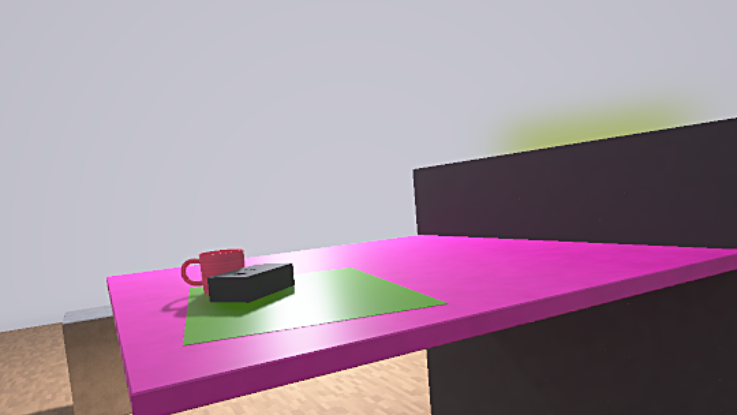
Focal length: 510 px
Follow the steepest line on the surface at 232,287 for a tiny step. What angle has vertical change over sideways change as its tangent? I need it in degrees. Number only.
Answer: 90
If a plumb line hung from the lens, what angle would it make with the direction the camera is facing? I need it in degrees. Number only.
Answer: 89
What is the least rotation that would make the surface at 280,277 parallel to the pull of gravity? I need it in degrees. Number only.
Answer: 0
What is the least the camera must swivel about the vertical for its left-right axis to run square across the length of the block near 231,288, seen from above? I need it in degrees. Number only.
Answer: 22
